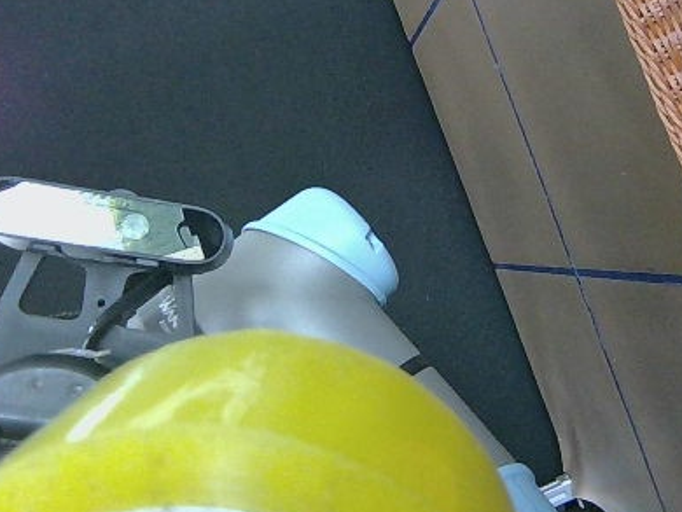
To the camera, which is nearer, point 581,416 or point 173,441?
point 173,441

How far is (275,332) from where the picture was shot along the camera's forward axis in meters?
0.13

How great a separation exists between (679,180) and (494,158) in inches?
19.85

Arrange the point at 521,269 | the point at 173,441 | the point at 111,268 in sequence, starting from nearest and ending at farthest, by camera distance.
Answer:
the point at 173,441 < the point at 111,268 < the point at 521,269

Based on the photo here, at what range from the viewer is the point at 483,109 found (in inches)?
42.78

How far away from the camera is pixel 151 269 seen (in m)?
0.35

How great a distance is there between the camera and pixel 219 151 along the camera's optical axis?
135.9 centimetres

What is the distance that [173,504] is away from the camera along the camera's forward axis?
0.10 metres

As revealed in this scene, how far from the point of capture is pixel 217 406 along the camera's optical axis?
0.358 feet

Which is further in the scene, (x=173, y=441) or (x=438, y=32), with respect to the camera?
(x=438, y=32)

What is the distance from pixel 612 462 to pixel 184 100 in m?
0.87

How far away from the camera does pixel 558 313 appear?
3.600 ft

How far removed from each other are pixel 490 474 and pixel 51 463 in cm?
6.4

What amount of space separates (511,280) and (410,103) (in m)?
0.35

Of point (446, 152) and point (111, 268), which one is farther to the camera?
point (446, 152)

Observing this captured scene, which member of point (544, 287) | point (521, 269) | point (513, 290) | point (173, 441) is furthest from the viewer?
point (513, 290)

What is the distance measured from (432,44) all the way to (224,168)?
0.40 metres

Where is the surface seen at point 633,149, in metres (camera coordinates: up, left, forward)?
(0.093, -0.257, 0.687)

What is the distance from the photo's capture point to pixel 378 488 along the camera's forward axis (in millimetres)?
103

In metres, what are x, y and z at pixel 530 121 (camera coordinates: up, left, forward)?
(0.156, -0.220, 0.916)

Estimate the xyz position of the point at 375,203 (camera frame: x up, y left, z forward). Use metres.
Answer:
(0.089, -0.058, 1.371)

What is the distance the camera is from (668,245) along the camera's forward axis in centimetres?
69.0

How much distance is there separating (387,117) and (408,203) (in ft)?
0.49
